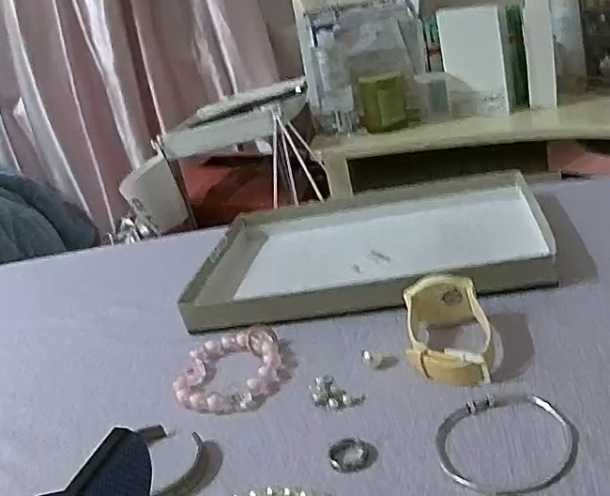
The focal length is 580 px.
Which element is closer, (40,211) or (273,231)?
(273,231)

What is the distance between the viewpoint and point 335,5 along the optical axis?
3.295 ft

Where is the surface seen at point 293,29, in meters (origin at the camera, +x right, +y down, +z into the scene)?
(-0.036, -0.479, 1.215)

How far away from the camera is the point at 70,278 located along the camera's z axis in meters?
0.67

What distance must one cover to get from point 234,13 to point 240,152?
314 mm

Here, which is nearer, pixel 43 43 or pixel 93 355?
pixel 93 355

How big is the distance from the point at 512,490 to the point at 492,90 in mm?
804

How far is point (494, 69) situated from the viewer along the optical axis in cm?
90.0

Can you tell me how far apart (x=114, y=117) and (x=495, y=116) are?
34.33 inches

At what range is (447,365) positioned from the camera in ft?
1.05

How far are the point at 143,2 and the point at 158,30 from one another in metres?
0.08

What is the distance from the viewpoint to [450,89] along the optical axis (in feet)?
3.10

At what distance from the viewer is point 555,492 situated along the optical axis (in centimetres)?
23.4

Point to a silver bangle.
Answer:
[507, 441]

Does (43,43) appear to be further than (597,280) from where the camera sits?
Yes

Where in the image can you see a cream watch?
(448, 342)

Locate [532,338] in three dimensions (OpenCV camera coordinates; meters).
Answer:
(0.144, 0.058, 0.346)

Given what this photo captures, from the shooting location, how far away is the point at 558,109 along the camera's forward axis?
35.23 inches

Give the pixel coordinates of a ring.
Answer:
(349, 455)

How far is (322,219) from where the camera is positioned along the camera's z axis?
1.972 ft
